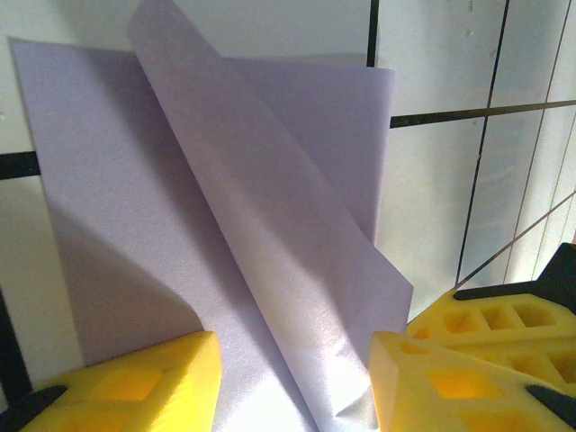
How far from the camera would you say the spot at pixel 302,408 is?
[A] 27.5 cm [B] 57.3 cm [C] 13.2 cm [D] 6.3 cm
[C]
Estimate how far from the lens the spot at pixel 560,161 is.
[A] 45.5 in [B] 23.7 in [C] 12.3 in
[C]
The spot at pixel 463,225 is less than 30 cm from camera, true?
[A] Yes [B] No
[A]
